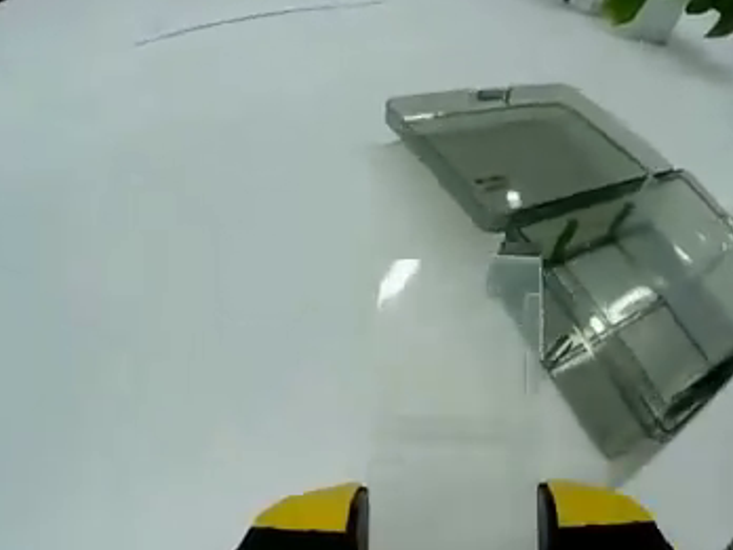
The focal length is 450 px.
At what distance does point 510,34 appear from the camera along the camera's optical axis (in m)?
0.428

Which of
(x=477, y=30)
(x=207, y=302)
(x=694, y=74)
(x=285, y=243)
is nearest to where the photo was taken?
(x=207, y=302)

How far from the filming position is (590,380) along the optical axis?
0.613ft

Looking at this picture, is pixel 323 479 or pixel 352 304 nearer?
pixel 323 479

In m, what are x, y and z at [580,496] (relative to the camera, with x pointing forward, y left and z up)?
(0.085, -0.047, -0.051)

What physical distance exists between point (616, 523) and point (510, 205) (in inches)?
6.57

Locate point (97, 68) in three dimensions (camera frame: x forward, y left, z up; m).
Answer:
(0.338, 0.268, 0.195)

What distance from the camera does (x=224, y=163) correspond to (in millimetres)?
260

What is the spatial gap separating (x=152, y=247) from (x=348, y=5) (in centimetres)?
36.4

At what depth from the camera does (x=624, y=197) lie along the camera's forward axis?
22.2 centimetres

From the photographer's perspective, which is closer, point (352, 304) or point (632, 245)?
point (352, 304)

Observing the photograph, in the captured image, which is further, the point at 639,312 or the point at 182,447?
the point at 639,312

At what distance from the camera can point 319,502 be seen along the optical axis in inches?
3.72

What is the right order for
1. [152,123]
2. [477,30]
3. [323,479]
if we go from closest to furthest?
[323,479], [152,123], [477,30]

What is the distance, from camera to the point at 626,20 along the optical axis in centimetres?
48.4

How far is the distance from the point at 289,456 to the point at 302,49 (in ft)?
1.085

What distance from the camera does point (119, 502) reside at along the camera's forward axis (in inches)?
5.69

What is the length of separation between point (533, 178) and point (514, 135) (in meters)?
0.043

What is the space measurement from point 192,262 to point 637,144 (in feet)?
0.952

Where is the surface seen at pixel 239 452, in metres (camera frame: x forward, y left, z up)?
(0.164, 0.053, -0.069)

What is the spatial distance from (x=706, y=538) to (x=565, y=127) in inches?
10.70

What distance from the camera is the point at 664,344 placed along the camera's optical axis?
0.661ft

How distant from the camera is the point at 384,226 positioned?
23.8 cm
